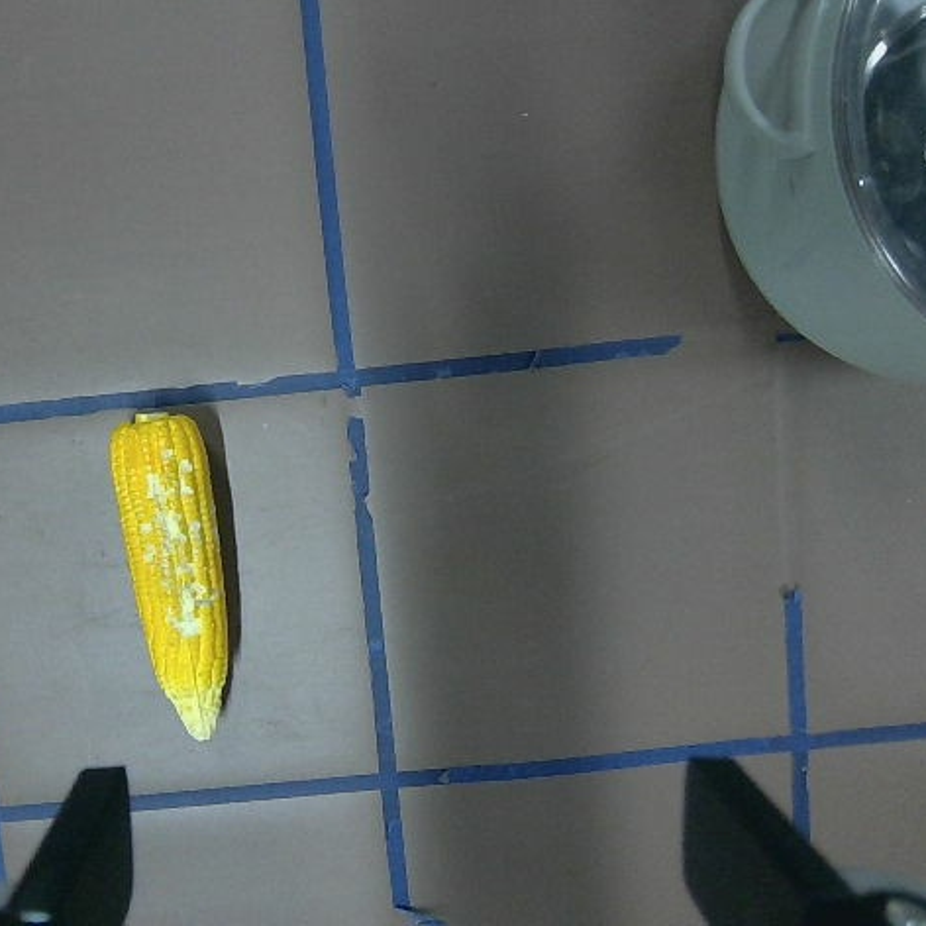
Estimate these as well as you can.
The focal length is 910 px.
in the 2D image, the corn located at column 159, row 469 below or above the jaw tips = Above
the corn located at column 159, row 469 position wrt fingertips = 10.2 cm left, 1.7 cm up and 31.0 cm forward
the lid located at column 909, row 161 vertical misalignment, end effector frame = 15.6 cm up
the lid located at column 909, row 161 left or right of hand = Right
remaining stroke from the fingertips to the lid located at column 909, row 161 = 24.2 cm
